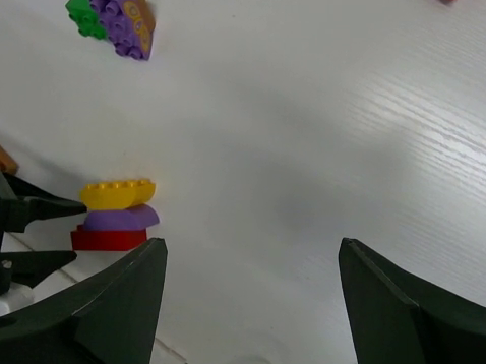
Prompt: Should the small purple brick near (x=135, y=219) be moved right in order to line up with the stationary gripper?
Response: Yes.

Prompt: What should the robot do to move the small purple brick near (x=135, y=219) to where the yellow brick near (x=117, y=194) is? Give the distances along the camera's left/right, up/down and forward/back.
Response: Left 1.5 cm; up 2.2 cm; back 0.5 cm.

